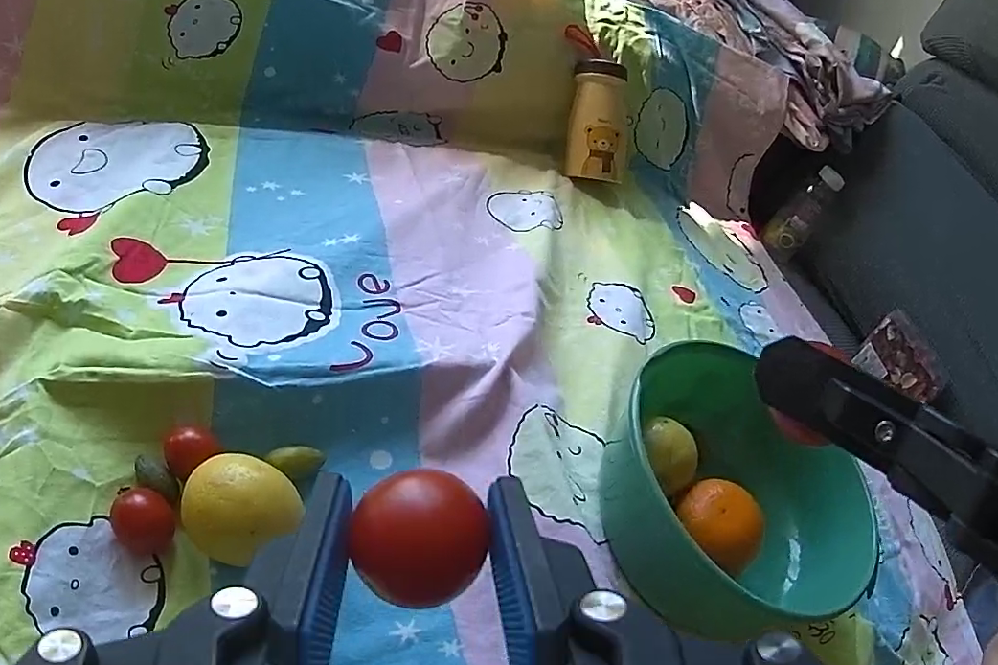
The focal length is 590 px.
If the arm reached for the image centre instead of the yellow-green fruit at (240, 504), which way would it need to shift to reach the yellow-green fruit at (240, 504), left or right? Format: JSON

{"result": "left"}

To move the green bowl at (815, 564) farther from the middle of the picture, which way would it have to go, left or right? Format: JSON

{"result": "right"}

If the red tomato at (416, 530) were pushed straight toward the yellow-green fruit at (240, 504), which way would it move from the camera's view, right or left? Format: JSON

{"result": "left"}

